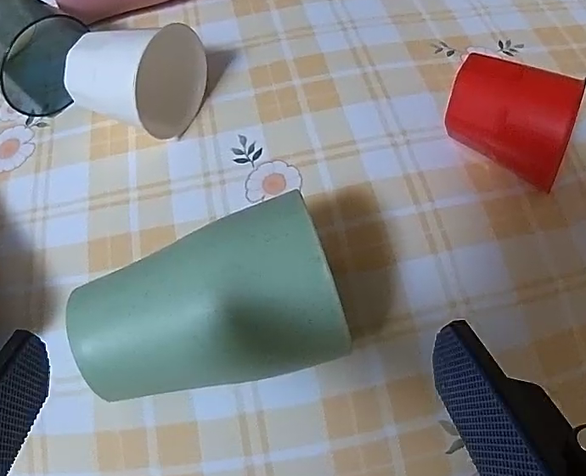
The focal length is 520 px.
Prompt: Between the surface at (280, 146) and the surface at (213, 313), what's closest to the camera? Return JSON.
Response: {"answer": "surface at (213, 313)"}

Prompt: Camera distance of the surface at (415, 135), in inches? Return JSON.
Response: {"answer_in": 11}

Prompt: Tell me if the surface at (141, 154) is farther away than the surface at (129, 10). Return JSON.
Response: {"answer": false}

